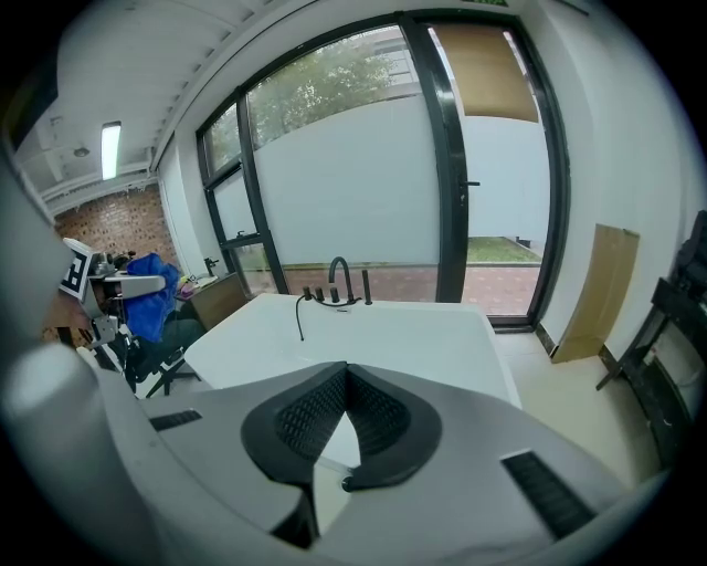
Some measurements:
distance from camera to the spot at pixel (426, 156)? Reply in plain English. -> The estimated depth of the spot at pixel (426, 156) from the camera is 0.831 m.
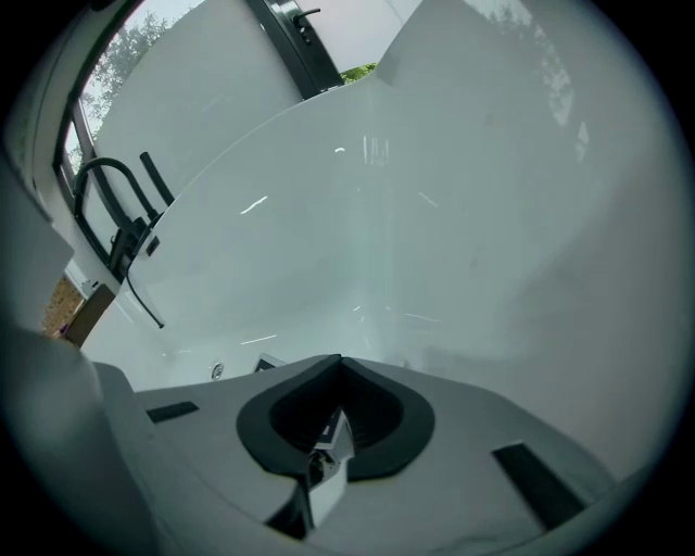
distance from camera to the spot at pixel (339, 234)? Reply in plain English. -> The estimated depth of the spot at pixel (339, 234) from the camera is 0.311 m.
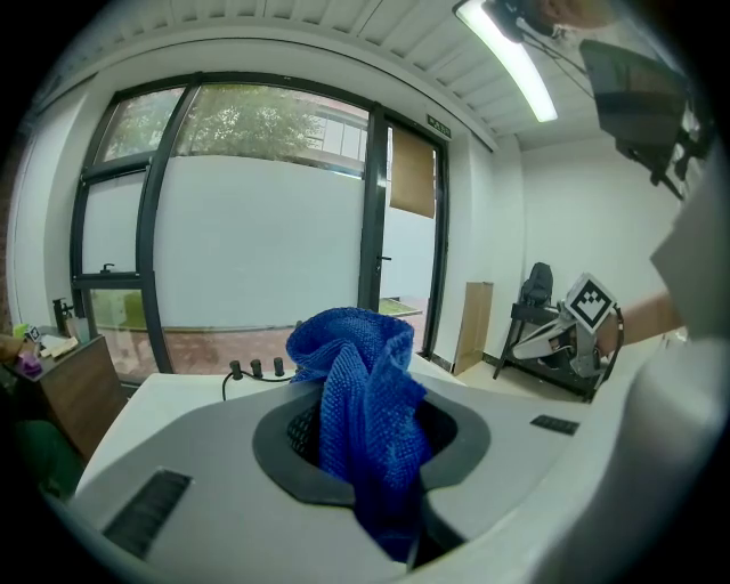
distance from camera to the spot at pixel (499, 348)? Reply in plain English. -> The estimated depth of the spot at pixel (499, 348) from the camera is 1.642 m.
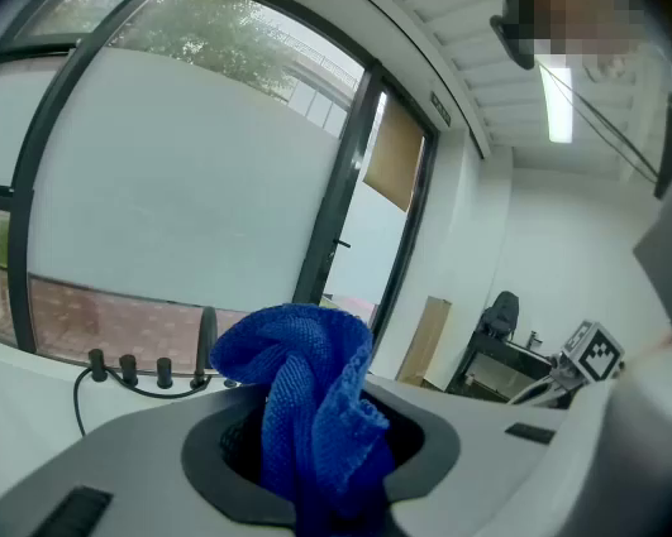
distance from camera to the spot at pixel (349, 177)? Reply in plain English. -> The estimated depth of the spot at pixel (349, 177) from the camera is 1.099 m.
